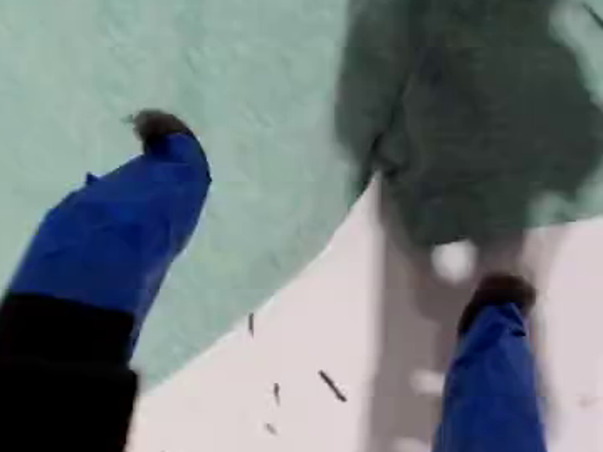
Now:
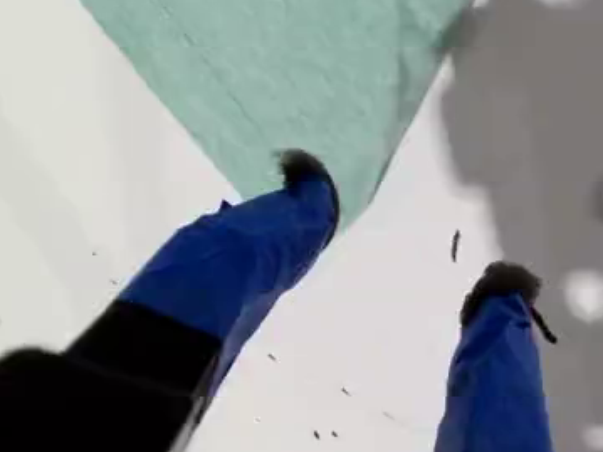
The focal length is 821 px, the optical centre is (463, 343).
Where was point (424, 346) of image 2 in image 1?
[200, 378]
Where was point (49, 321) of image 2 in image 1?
out of view
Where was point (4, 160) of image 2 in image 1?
out of view
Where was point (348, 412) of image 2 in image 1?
[149, 442]
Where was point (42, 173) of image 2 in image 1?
out of view
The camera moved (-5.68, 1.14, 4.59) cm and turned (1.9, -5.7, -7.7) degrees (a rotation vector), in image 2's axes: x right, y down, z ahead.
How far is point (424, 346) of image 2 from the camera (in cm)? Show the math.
Same point in image 1: (200, 378)
Lens distortion: small
With the camera's turn undone = (200, 378) rotated by (-1.9, 5.7, 7.7) degrees = (283, 375)
Disparity in x = 283 - 424 = -141 px
Pixels from centre = 283 - 463 = -180 px
Depth = (focal length · move right - pixels from centre · move ahead) / disparity = (821 · (-5.68) - (-180) · 4.59) / (-141) = (-4663.28 - (-826.2)) / (-141) = -3837.08 / (-141) = 27.2 cm
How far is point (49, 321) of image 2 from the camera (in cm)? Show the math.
Same point in image 1: out of view, so can't triangulate
Estimated depth ≈ 36.3 cm
